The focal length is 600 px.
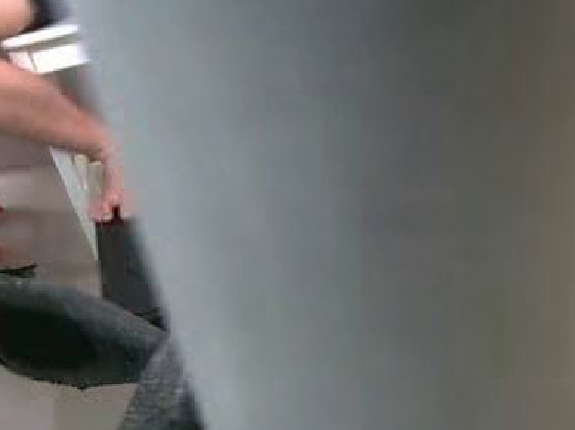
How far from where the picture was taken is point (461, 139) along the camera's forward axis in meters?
0.049

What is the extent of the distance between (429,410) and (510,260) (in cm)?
1.9

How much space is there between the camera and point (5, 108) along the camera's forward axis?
98.0cm

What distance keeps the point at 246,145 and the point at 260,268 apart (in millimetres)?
12

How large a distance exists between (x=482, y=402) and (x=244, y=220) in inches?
1.19

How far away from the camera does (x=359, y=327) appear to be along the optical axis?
0.058 m

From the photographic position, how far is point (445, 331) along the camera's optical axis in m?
0.057

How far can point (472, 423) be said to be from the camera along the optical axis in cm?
6.1

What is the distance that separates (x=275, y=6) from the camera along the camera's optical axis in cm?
4.7

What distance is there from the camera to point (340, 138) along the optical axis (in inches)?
1.98

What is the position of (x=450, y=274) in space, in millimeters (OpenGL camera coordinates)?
(15, -6, -54)

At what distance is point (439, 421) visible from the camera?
0.203ft

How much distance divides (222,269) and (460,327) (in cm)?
2.4

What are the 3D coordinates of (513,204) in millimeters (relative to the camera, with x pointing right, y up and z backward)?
(20, 1, -51)

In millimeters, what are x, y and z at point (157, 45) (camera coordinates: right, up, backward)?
(-11, 14, -51)

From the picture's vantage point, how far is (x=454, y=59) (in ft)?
0.150
